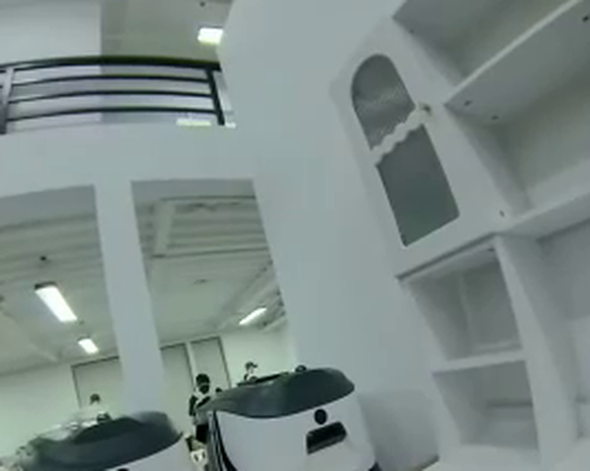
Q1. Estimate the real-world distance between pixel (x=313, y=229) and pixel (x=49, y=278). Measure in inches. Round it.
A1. 112 inches

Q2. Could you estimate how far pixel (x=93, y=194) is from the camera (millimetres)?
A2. 1931 millimetres

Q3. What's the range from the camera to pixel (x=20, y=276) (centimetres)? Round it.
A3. 272 centimetres

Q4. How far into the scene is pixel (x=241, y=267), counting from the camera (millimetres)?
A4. 4236 millimetres

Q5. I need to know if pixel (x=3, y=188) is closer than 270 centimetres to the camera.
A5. yes

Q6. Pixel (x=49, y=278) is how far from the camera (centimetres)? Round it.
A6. 294 centimetres

